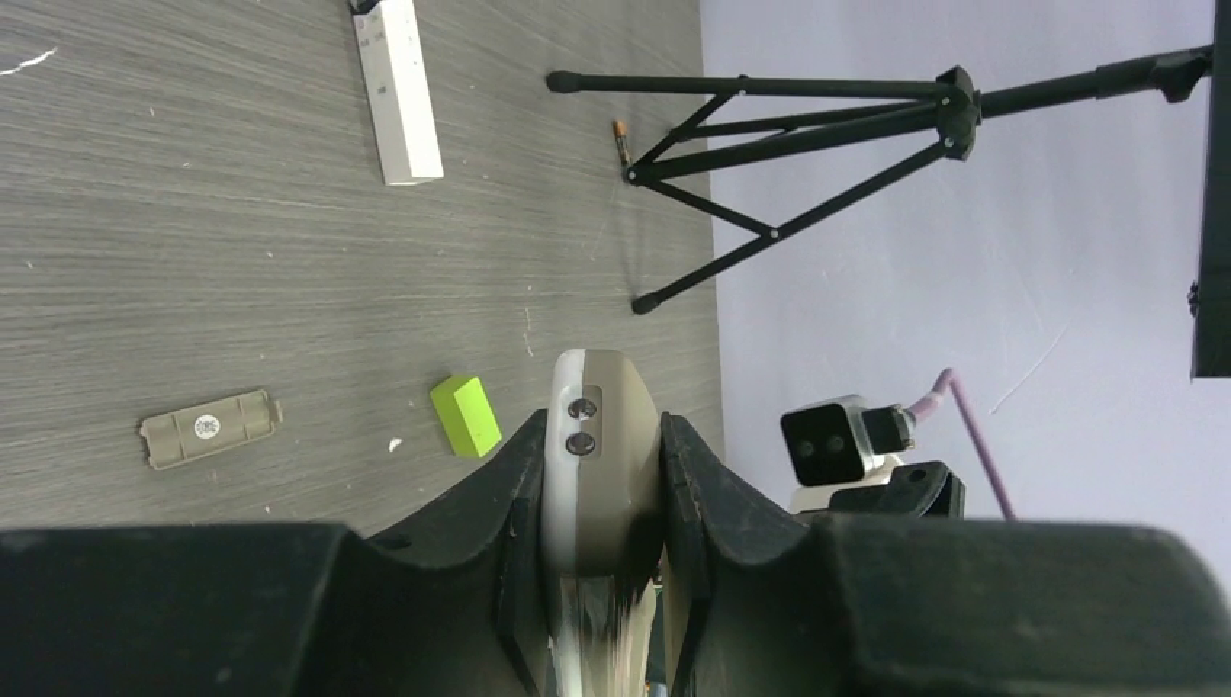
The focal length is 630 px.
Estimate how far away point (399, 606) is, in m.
0.046
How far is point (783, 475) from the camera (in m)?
0.821
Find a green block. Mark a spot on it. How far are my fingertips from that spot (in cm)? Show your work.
Where the fingertips would meet: pixel (602, 427), depth: about 14.9 cm
Green block: pixel (459, 398), depth: about 40.1 cm
Ahead = object depth - fingertip depth = 40.1 - 14.9 = 25.2 cm
Right of the fingertips: about -9.7 cm
Down from the fingertips: about 1.3 cm
Straight-line distance = sqrt(ahead^2 + right^2 + down^2) = sqrt(25.2^2 + (-9.7)^2 + 1.3^2) = 27.0 cm
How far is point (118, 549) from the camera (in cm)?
3.4
